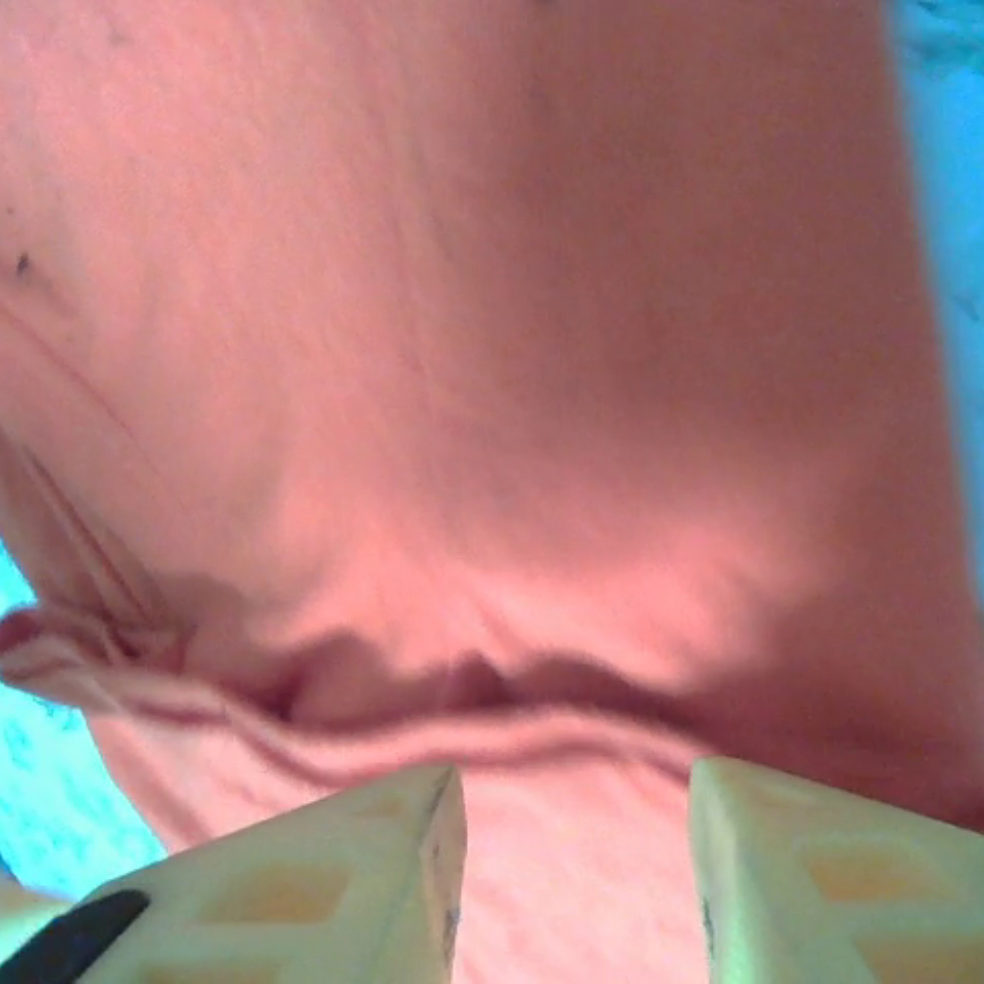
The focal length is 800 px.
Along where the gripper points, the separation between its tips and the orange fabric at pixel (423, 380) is 3.5 centimeters.
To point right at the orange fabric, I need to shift 2.0 centimeters to the left and 4.0 centimeters up.
